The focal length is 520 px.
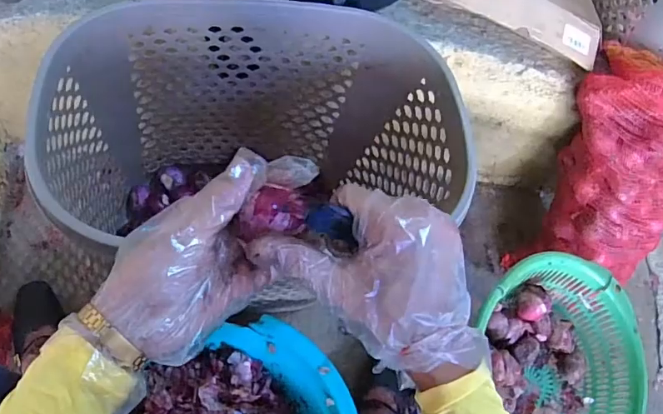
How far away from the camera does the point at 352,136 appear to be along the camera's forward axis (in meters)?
0.766

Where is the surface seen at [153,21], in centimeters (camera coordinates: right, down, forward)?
(-19.3, -22.4, 54.8)

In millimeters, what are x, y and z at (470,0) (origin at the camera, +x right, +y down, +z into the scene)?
(205, -297, 676)

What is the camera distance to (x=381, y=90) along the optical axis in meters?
0.676

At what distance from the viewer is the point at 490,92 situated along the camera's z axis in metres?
0.786

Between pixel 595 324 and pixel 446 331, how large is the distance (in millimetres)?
495

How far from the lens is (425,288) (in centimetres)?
31.5

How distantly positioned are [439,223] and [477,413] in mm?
123

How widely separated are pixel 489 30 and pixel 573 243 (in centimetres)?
39.3

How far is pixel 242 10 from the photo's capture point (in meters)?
0.567

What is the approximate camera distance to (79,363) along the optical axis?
25.1cm

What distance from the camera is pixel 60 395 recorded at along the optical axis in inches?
9.62

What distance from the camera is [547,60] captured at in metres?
0.747

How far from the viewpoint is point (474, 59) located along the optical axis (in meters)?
0.713

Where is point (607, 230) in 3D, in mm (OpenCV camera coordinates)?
(475, 15, 795)
